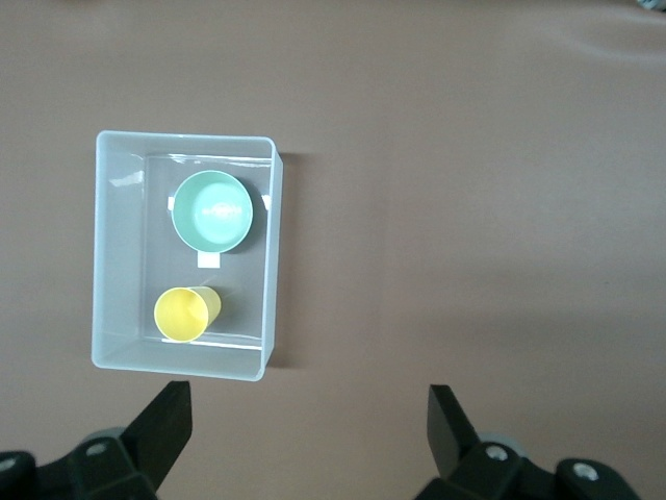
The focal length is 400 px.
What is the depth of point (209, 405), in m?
0.644
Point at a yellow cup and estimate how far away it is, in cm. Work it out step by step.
Position in the image: (185, 311)
Edges: (166, 290), (205, 329)
Size in the image = √((205 - 166)² + (329 - 290)²) = 55 px
True size ≈ 7.9 cm
Depth = focal length · true size / size in the image = 400 · 7.9 / 55 = 57.5 cm
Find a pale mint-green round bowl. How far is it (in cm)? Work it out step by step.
Position in the image: (211, 214)
Edges: (212, 171), (212, 252)
Size in the image = 252 - 171 = 81 px
True size ≈ 12.2 cm
Depth = focal length · true size / size in the image = 400 · 12.2 / 81 = 60.2 cm
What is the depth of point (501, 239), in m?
0.602
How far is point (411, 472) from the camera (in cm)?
62.9
